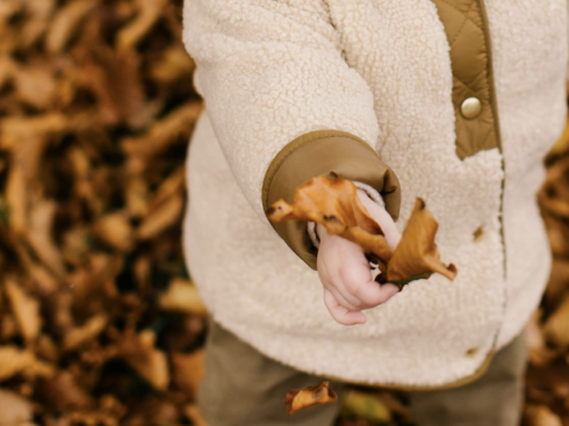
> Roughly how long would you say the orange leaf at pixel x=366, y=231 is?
Approximately 11.7 centimeters
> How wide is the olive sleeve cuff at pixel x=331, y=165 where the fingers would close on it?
Approximately 8.7 centimeters
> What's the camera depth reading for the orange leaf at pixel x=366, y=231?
Approximately 62.9 centimeters
